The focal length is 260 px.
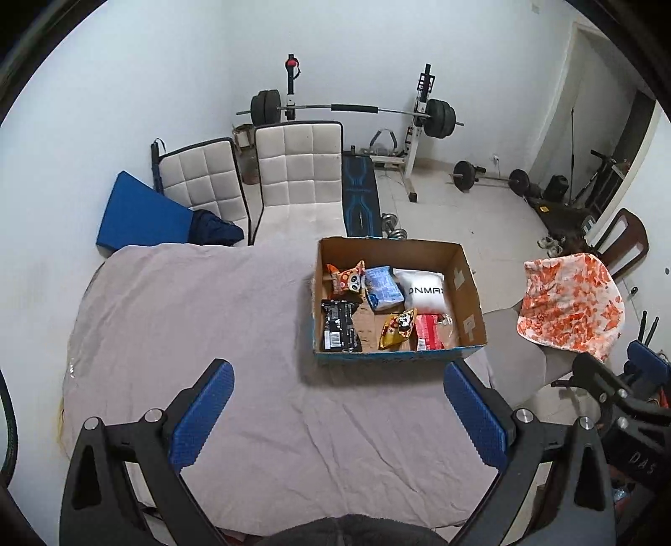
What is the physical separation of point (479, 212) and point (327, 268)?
6.668 ft

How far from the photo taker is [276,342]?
541 mm

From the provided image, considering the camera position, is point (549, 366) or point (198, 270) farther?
point (549, 366)

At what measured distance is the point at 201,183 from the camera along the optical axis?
101.0cm

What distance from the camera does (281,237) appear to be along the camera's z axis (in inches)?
44.71

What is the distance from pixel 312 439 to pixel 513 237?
2280mm

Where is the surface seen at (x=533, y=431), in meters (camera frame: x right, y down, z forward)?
(0.065, 0.048, 0.056)

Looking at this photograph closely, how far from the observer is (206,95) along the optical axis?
1124mm

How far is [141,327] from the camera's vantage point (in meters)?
0.53

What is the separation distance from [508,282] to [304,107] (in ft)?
6.57

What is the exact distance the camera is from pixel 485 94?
1560 millimetres

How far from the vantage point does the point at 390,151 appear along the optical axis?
2137mm

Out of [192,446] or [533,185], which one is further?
[533,185]

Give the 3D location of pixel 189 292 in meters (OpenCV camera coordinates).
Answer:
(-0.392, 0.014, 0.597)

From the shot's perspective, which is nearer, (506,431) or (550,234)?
(506,431)

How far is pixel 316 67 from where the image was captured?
145.7cm

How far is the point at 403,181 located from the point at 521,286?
137.2cm

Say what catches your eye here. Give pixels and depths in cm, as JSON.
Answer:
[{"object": "cardboard box", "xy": [467, 294], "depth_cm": 53.0}, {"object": "blue mat", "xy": [138, 219], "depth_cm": 74.9}, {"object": "orange panda packet", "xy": [348, 277], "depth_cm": 56.6}, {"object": "white pillow pack", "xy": [424, 290], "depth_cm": 54.7}, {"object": "grey cloth", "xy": [188, 318], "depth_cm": 55.6}, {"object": "black packet", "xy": [339, 325], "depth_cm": 54.2}]
